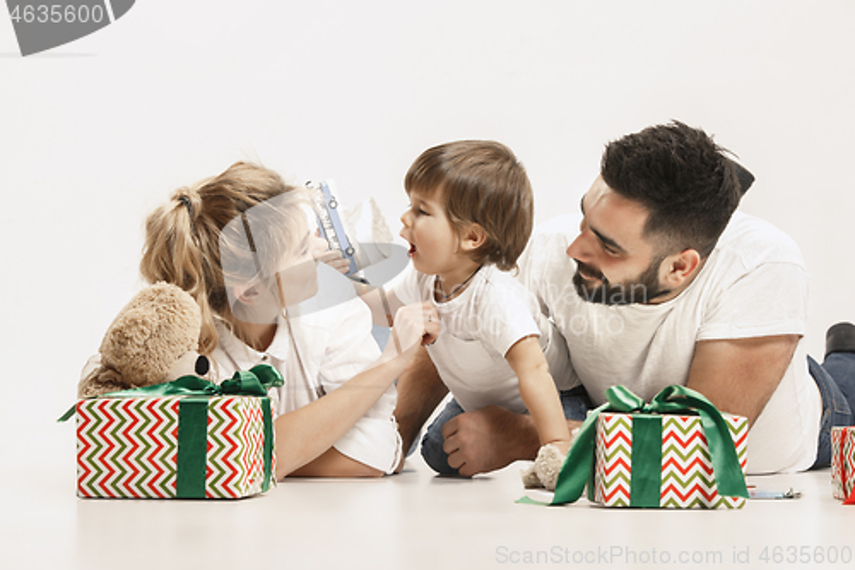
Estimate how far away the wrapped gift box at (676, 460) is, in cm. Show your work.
Opposite edges: (595, 460), (747, 461)
Real size ≈ 17.0 cm
Size in pixels = √((747 - 595)² + (461 - 460)²) = 152 px
Focal length ≈ 2060 px
Distance = focal length · real size / size in pixels = 2060 · 17.0 / 152 = 230.4 cm
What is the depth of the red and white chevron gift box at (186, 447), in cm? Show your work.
Opposite edges: (76, 450), (273, 450)
Real size ≈ 22.5 cm
Size in pixels = 273 - 76 = 197 px
Distance = focal length · real size / size in pixels = 2060 · 22.5 / 197 = 235.3 cm
